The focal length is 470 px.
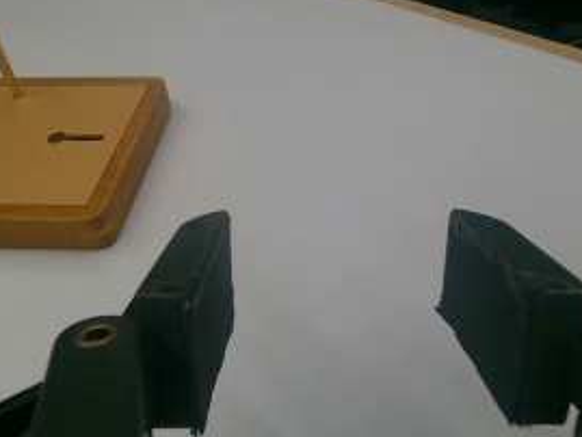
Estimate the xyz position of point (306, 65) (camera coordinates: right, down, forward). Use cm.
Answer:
(1.1, -11.0, 33.8)

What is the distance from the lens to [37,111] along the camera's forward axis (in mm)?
267

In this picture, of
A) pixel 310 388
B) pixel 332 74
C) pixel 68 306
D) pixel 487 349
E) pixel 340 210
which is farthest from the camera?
pixel 332 74

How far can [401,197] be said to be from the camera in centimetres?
24.1

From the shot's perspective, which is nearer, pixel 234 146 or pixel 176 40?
pixel 234 146

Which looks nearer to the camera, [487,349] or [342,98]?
[487,349]

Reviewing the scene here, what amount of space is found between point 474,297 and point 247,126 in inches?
8.68

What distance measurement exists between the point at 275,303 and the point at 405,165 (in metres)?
0.113

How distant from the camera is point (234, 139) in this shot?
277 millimetres

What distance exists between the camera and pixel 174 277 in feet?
0.245

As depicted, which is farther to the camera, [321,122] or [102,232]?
[321,122]

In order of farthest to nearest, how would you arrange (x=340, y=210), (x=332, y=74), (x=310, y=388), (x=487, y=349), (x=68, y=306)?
(x=332, y=74) > (x=340, y=210) > (x=68, y=306) > (x=310, y=388) > (x=487, y=349)

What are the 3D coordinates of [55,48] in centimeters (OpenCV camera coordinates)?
(-18.2, -13.1, 36.1)

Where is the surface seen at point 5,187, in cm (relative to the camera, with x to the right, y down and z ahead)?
(-13.4, -1.5, 22.1)

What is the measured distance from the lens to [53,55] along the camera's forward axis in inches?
13.93

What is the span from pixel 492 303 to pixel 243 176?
18.8cm

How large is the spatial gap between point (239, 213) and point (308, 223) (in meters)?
0.035

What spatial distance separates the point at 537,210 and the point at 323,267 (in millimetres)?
114

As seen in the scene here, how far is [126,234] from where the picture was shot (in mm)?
225

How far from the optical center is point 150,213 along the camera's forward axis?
23.6 centimetres

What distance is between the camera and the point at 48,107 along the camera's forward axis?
0.269 meters

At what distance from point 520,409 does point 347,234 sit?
0.152 m

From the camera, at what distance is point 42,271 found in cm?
21.1
